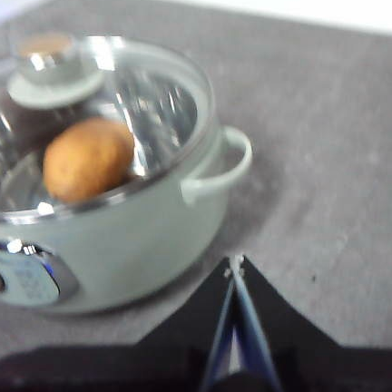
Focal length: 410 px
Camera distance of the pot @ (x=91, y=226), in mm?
around 274mm
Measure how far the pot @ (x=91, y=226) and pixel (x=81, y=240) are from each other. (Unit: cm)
around 1.3cm
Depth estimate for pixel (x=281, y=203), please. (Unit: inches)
around 16.9in
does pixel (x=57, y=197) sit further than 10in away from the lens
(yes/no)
yes
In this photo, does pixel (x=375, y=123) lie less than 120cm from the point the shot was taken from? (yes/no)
yes
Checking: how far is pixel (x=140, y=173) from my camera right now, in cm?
around 42.2cm
